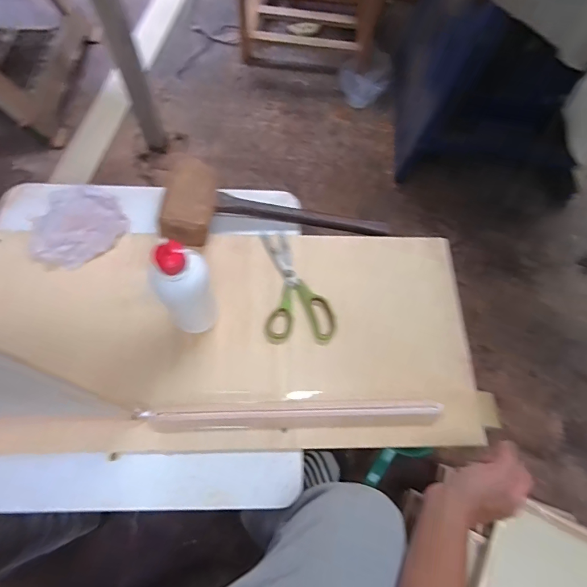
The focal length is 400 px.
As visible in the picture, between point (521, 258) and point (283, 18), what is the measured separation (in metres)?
1.295

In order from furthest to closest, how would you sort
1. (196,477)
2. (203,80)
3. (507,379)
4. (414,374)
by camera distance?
(203,80)
(507,379)
(414,374)
(196,477)

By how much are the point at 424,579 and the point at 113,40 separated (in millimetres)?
1178

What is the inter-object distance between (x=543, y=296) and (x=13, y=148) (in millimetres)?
1717

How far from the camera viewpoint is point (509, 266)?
121.1 centimetres

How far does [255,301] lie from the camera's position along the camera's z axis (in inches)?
24.36

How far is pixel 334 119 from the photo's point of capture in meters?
1.401

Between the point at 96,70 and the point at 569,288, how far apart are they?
1.733 meters

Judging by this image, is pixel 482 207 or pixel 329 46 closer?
pixel 482 207

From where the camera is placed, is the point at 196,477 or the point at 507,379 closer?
the point at 196,477

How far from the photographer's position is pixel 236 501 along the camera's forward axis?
20.56 inches

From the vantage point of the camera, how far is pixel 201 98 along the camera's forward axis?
1420 mm

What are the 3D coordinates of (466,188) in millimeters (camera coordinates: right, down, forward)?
(547, -332, 1257)

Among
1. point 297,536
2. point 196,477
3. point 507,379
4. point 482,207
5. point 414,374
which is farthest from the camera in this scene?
point 482,207

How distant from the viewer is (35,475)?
20.48 inches

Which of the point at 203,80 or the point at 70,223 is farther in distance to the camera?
the point at 203,80

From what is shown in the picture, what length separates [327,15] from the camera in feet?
5.217

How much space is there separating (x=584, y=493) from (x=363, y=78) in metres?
1.434

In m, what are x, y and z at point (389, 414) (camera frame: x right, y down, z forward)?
(0.133, 0.168, 0.551)

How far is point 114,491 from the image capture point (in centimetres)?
51.9

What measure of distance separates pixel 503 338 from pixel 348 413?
78.2 centimetres

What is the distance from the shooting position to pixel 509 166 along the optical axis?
113.6 centimetres

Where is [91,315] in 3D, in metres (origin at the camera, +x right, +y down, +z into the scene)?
(-0.310, 0.034, 0.610)
